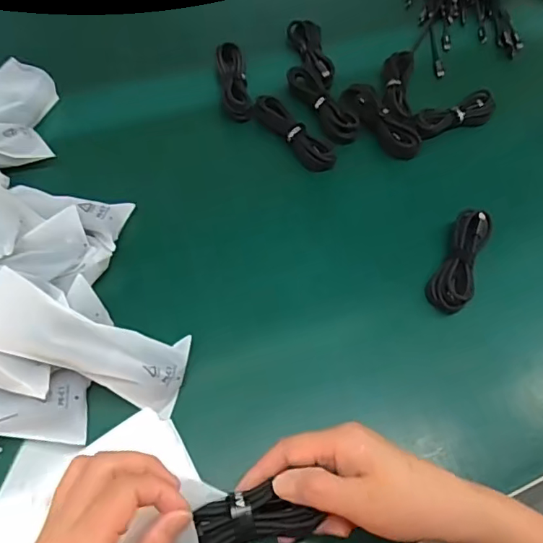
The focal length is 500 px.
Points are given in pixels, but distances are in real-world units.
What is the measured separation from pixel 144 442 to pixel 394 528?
180mm

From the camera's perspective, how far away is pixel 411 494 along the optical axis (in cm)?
28.6

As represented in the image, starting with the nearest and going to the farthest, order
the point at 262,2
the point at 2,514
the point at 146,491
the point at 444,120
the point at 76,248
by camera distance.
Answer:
the point at 146,491 → the point at 2,514 → the point at 76,248 → the point at 444,120 → the point at 262,2

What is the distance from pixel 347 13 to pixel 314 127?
271mm

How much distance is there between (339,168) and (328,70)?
120mm

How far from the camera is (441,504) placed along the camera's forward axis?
28.7 centimetres

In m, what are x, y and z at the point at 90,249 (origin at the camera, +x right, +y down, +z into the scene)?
(-0.150, -0.018, 0.416)

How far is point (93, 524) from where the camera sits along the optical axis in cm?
25.6

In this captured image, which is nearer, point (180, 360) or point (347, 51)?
point (180, 360)

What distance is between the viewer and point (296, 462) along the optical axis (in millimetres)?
314

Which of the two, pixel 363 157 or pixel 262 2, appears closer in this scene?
pixel 363 157

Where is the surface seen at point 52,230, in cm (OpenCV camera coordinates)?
(-17.7, -3.3, 40.5)

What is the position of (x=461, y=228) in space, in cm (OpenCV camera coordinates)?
(17.9, -4.0, 47.2)

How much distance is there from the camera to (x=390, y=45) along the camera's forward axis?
65.1cm

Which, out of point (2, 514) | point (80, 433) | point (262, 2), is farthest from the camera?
point (262, 2)

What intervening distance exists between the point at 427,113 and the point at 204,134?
24.5cm

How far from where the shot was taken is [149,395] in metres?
0.370

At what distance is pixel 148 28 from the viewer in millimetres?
713

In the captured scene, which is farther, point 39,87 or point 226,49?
point 226,49

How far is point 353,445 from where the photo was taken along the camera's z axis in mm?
299

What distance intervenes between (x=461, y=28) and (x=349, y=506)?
0.631 m

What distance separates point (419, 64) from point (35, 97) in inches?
17.63

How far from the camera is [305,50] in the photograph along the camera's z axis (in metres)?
0.602
